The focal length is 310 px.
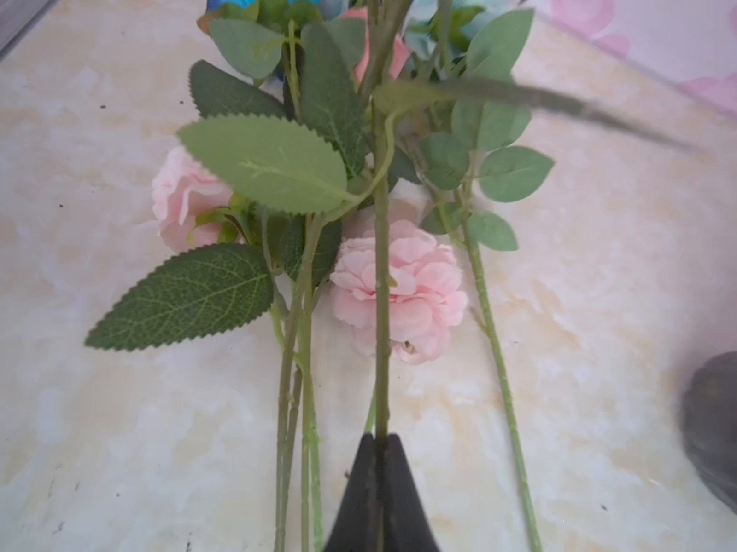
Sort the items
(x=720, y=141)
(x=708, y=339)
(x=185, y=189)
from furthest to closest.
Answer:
1. (x=720, y=141)
2. (x=708, y=339)
3. (x=185, y=189)

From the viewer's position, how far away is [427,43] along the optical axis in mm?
202

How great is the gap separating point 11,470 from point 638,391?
35.5 centimetres

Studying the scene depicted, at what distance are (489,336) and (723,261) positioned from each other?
0.676 ft

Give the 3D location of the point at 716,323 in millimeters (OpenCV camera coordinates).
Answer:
(254, 32, 218)

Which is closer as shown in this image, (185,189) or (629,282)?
(185,189)

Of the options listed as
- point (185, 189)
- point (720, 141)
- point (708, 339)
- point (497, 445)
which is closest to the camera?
point (185, 189)

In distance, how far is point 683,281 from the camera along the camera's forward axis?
0.731ft

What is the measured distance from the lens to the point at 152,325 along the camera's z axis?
96mm

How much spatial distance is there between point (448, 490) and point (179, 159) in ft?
0.684

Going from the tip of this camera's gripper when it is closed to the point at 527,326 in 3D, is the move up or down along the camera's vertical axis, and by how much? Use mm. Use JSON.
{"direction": "up", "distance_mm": 20}

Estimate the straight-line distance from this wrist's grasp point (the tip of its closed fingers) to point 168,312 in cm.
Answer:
7.6

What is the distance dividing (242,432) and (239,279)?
0.094 metres

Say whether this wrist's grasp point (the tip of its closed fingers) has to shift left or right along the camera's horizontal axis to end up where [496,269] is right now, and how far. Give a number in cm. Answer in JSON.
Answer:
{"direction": "right", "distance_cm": 8.5}

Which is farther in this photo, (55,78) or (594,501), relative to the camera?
(55,78)

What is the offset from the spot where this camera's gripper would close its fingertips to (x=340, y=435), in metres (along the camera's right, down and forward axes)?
(-0.018, 0.033, 0.080)

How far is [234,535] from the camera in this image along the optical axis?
159mm

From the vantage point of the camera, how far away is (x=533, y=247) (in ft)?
0.704

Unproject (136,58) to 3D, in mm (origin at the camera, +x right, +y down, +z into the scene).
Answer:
(-155, -136, 212)

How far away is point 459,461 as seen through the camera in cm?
17.8

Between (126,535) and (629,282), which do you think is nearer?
(126,535)

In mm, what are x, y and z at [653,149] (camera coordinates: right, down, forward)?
(236, -98, 248)

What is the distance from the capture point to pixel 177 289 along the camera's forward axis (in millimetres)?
102

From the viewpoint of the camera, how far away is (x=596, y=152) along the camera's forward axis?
0.240m

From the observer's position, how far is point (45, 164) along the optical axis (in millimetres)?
189

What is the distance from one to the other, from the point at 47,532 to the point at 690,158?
0.480 m

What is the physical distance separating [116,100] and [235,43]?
0.096 m
